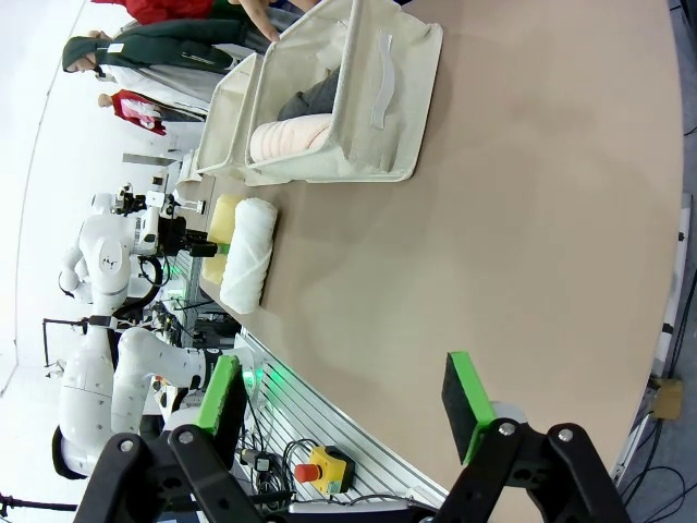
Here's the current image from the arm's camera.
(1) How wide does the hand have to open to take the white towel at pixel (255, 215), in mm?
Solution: Just about 77mm.
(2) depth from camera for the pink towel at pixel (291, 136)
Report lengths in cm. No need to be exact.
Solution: The camera is 50cm from the pink towel at pixel (291, 136).
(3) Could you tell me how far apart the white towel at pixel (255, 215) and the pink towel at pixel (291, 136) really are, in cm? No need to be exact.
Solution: It comes to 23cm.
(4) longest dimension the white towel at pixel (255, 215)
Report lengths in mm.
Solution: around 218mm
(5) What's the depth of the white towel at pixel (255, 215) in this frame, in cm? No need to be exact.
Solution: Somewhere near 70cm.
